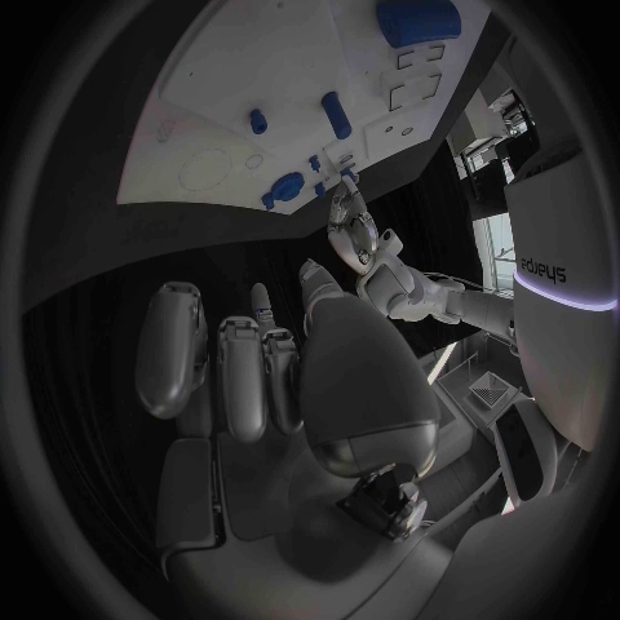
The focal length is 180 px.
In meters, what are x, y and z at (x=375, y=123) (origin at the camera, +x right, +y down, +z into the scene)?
(0.101, -0.218, 0.186)

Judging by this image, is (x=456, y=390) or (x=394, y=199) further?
(x=456, y=390)

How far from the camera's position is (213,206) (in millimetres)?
232

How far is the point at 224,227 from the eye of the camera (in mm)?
325

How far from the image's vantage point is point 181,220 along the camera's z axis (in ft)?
0.693

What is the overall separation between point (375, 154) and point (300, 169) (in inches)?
6.34

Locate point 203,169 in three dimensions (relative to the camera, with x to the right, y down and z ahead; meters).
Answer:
(-0.115, -0.125, 0.150)

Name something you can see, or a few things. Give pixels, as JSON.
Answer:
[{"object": "board", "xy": [247, 66]}]

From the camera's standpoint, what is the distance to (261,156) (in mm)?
183

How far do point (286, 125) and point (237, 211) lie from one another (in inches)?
7.40

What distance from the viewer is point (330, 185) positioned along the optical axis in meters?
0.370

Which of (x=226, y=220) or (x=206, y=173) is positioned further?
(x=226, y=220)

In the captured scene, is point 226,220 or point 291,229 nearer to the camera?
point 226,220

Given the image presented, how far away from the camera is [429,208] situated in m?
1.164

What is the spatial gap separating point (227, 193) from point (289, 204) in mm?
187

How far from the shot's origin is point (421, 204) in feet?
3.823

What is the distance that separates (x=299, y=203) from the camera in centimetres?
39.9

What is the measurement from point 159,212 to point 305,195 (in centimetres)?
30.0
